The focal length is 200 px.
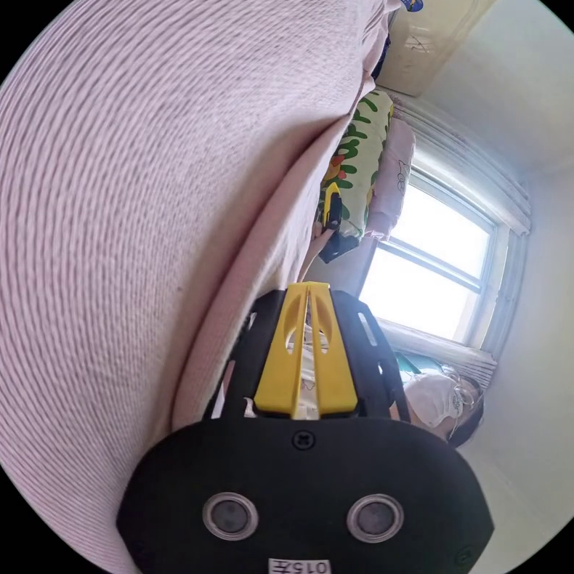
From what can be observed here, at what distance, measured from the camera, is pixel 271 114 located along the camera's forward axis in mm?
95

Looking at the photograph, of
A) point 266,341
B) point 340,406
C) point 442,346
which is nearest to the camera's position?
point 340,406

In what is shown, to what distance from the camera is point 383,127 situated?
0.829 metres

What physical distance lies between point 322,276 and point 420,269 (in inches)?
41.49

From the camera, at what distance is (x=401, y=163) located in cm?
94.4

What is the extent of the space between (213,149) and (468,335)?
2631mm

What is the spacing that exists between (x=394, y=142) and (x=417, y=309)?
151.7cm

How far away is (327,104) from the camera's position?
145mm

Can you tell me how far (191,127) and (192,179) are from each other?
2.3 cm

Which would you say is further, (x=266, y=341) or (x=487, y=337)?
(x=487, y=337)

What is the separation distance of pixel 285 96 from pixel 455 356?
206.7 centimetres

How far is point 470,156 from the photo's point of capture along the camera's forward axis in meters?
1.219

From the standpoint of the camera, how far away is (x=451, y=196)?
1.621m

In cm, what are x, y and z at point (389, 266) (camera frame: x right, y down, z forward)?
(94.7, -18.9, 172.7)

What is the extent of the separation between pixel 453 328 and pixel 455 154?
181.5 cm

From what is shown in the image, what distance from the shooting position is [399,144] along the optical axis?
3.074 ft

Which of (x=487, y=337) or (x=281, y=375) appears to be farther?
(x=487, y=337)

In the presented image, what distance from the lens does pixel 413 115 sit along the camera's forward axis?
1.227 meters

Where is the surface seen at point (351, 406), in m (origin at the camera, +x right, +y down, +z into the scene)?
(0.021, 0.041, 0.060)

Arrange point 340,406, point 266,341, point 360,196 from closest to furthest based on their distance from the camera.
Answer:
point 340,406 → point 266,341 → point 360,196

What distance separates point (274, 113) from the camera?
0.097 m

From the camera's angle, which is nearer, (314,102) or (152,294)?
(152,294)

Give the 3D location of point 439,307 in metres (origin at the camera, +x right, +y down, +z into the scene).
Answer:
(1.554, 0.227, 1.724)
